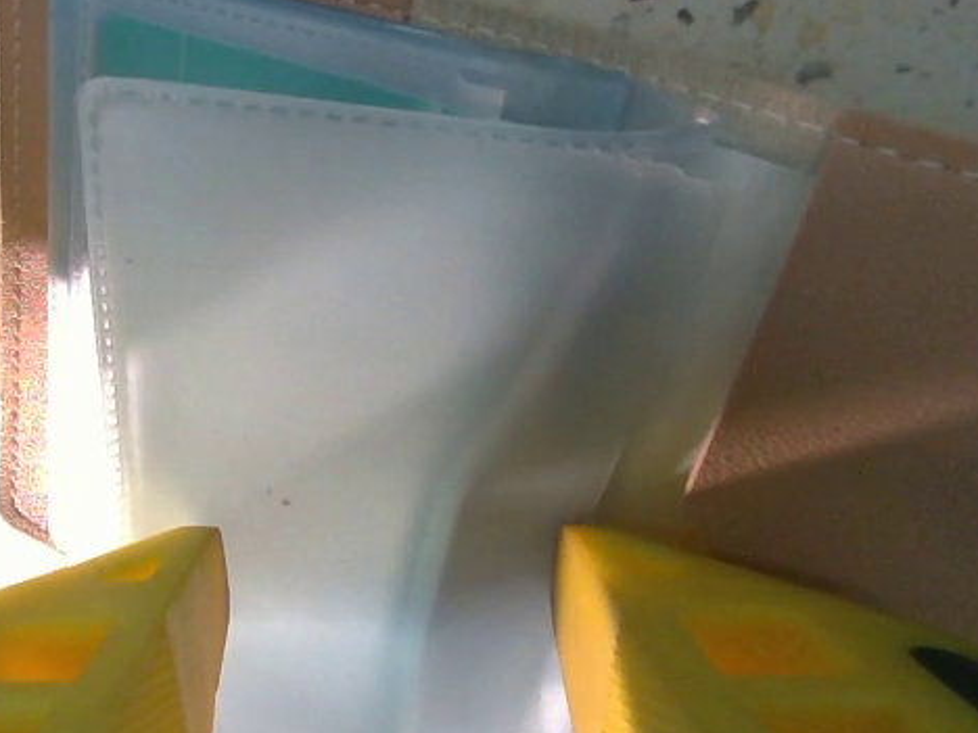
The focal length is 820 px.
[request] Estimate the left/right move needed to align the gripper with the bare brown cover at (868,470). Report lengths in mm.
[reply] 47mm right.
